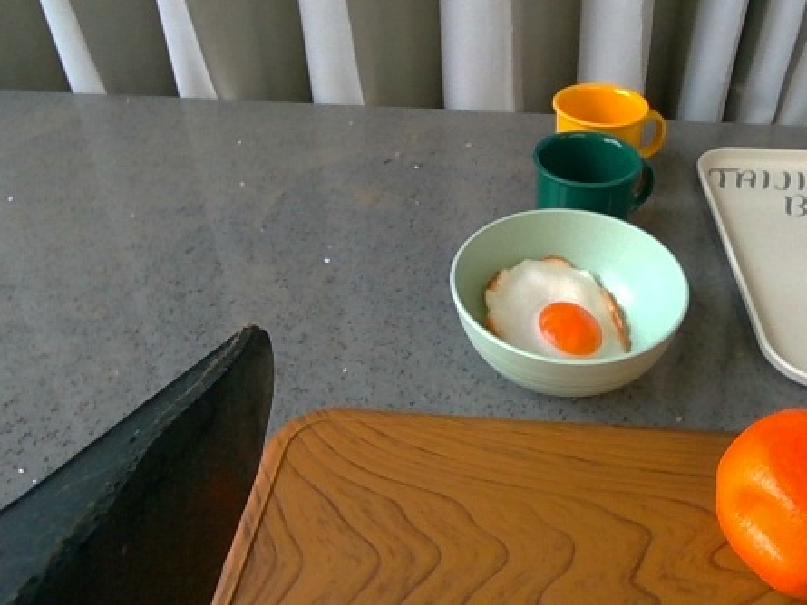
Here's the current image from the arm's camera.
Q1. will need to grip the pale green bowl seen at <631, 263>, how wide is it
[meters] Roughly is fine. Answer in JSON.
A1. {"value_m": 0.12}

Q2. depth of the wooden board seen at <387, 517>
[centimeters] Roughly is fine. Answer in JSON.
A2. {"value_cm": 32}

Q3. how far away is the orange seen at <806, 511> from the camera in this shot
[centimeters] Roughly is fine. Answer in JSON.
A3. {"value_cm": 27}

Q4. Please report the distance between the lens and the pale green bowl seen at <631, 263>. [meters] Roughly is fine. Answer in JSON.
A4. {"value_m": 0.44}

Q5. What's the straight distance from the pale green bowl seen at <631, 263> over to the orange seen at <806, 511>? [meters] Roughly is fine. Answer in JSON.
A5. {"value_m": 0.19}

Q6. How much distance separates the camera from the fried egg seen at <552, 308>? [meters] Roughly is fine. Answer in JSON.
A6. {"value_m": 0.41}

